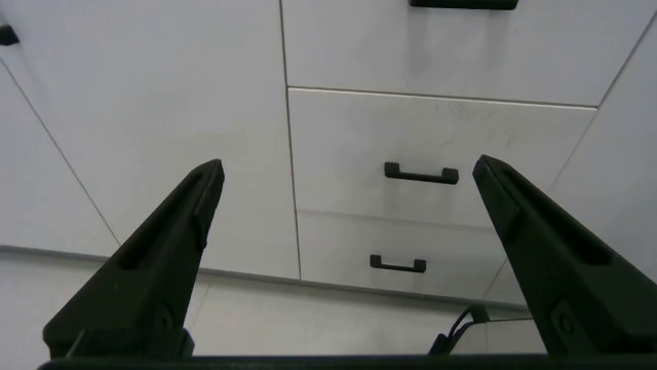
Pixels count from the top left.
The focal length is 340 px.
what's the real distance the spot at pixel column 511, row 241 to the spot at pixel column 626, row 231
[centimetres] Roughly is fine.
56
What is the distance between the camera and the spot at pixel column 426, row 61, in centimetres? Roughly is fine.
37
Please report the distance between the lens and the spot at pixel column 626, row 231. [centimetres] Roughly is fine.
50
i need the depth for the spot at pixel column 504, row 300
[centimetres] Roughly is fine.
65
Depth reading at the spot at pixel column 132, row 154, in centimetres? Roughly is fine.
51
